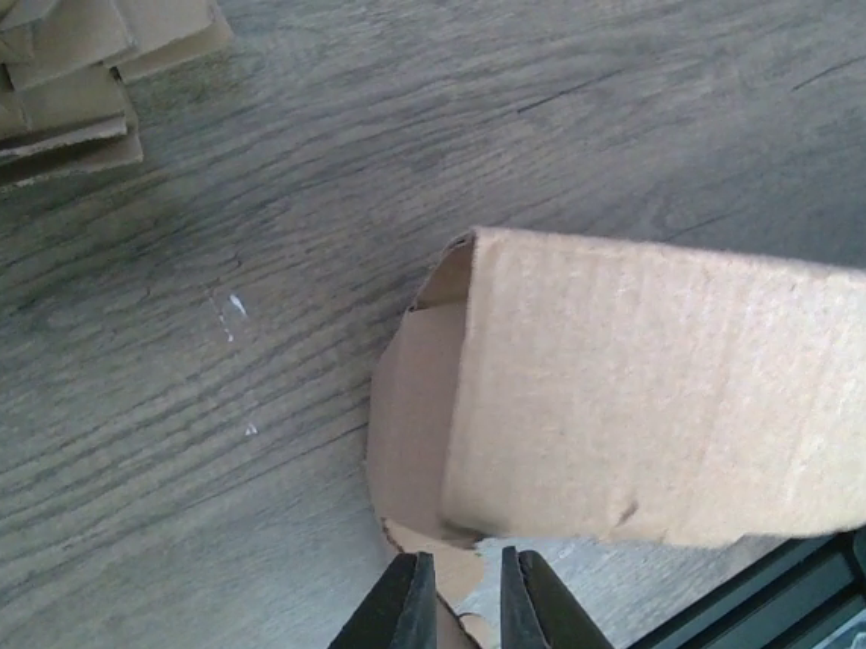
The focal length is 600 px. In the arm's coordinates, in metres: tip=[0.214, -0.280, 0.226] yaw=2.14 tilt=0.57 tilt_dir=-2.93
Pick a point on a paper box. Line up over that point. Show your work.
Paper box: pixel (572, 385)
Where the gripper would land: (376, 478)
Error right in the picture ≈ 0.013 m
Error up in the picture ≈ 0.031 m
Picture right, in the arm's axes = (cos(yaw), sin(yaw)) = (cos(2.14), sin(2.14)) = (-0.539, 0.842)
Picture up, in the arm's axes = (-sin(yaw), cos(yaw)) = (-0.842, -0.539)
Move = error right * picture right + error up * picture up = 0.013 * (-0.539, 0.842) + 0.031 * (-0.842, -0.539) = (-0.033, -0.006) m
Target = tip + move = (0.214, -0.280) + (-0.033, -0.006) = (0.181, -0.286) m
Distance to move = sqrt((-0.033)^2 + (-0.006)^2) = 0.034 m
Lined up before the move (within 0.02 m)? 0.034 >= 0.02, so no
